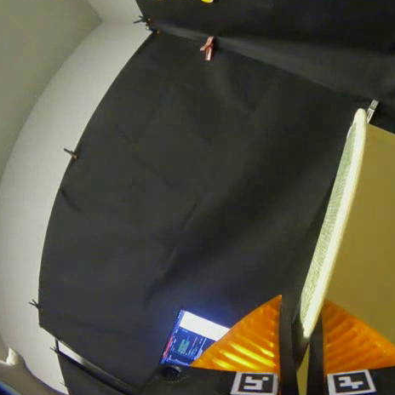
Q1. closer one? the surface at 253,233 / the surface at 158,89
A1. The surface at 253,233.

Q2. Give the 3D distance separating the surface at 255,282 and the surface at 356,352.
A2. 35.3 inches.

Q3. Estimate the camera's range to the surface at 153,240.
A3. 42.6 inches.

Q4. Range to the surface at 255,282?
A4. 36.3 inches.

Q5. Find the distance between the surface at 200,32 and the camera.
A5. 44.2 inches.

